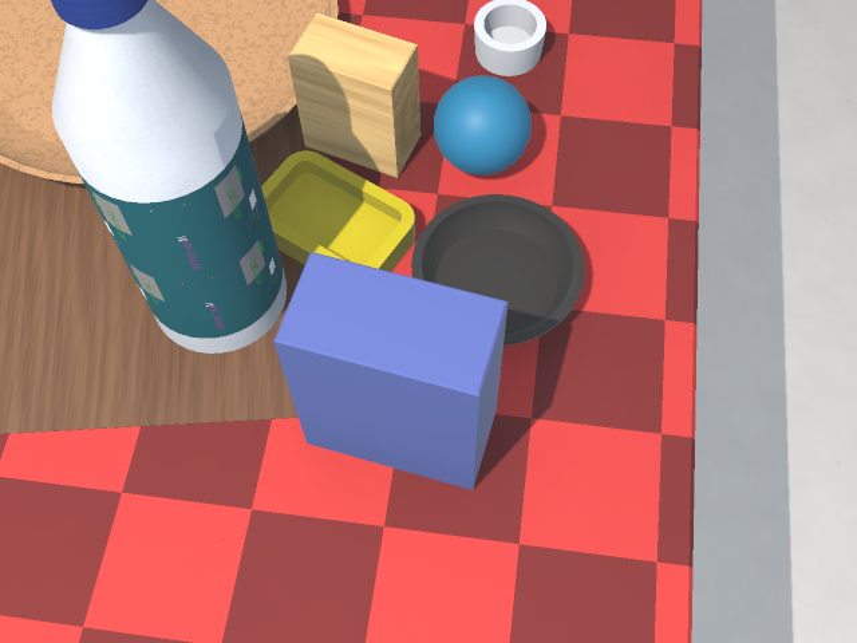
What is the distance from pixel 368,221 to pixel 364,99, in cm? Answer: 6
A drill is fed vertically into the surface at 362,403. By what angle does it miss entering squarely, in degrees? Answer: 90
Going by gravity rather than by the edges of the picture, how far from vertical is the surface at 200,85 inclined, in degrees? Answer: 25
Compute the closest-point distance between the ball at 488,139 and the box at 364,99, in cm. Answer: 1
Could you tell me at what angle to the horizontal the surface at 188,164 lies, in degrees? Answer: 90
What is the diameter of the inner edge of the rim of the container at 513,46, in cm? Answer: 3
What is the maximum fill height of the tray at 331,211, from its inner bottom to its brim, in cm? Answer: 1
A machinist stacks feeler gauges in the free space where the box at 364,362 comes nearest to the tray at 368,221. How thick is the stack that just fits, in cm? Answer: 4
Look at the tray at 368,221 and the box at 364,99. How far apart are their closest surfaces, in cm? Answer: 1
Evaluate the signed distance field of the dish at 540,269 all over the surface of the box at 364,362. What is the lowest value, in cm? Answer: 2
